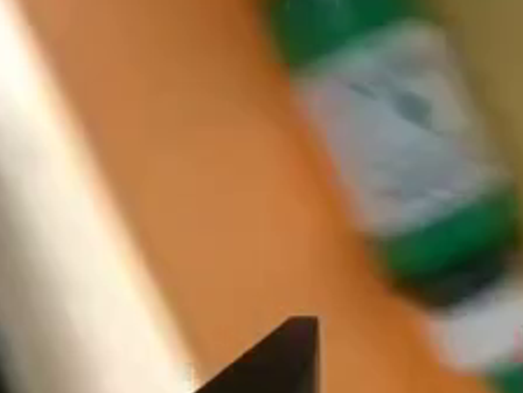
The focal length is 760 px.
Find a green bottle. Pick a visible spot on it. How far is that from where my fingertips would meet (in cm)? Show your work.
Where the fingertips would meet: pixel (439, 364), depth ~ 11.0 cm
Green bottle: pixel (367, 50), depth ~ 16.3 cm
Ahead = object depth - fingertip depth = 16.3 - 11.0 = 5.3 cm
Right of the fingertips ~ -1.1 cm
Down from the fingertips ~ -5.8 cm
Total distance = sqrt(ahead**2 + right**2 + down**2) = sqrt(5.3**2 + (-1.1)**2 + (-5.8)**2) = 7.9 cm
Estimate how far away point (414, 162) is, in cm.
16.7
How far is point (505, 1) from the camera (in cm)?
17.0
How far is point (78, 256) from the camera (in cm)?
24.2
